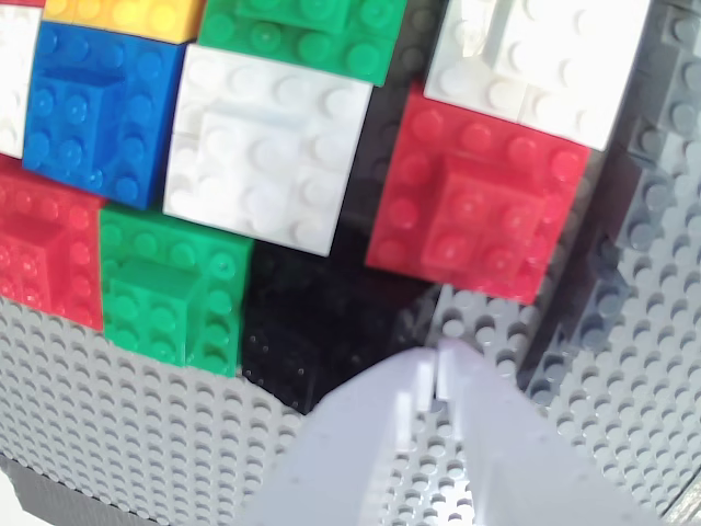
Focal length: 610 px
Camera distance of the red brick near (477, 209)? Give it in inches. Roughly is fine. ~4 inches
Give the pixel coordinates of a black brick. (319, 330)
